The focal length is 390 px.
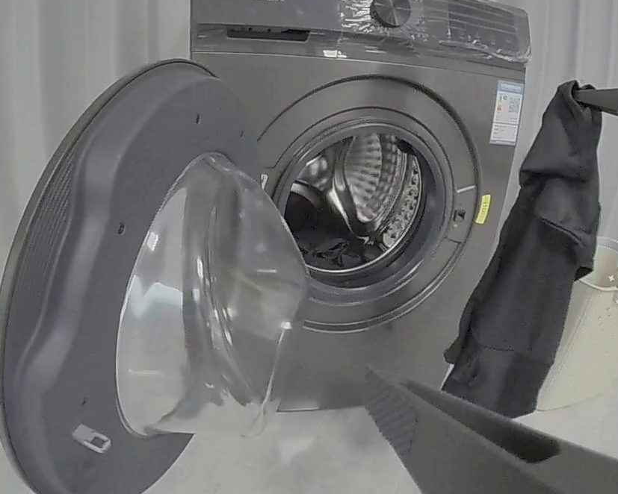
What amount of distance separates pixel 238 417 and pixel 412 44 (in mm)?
561

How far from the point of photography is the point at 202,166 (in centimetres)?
32.6

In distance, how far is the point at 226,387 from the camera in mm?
283

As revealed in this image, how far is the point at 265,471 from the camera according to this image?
0.718 m

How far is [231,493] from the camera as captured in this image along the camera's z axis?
658 millimetres

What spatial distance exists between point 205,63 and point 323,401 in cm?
72.2

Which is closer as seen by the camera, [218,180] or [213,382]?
[213,382]

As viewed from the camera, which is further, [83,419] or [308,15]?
[308,15]

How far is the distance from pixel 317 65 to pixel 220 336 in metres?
0.434

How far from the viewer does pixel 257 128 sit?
1.852ft

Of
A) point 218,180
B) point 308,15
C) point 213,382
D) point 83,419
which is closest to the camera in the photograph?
point 83,419

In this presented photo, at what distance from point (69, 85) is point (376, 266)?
0.818 m

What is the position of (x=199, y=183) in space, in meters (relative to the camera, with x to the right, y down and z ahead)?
(-0.088, -0.052, 0.309)

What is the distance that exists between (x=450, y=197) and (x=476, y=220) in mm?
80

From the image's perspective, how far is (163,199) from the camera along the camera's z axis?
273 mm

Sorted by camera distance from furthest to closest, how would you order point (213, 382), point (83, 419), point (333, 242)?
point (333, 242) → point (213, 382) → point (83, 419)

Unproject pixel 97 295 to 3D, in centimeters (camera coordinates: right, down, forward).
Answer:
(-12.6, 3.3, 21.4)

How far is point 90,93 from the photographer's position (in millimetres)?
780

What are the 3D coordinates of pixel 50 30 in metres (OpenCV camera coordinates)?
(-0.586, -0.514, 0.681)

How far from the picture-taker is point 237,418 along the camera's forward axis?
0.299 meters

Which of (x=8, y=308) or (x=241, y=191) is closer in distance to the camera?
(x=8, y=308)

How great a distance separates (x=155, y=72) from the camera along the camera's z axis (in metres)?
0.257

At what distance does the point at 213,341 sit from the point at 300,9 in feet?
1.528
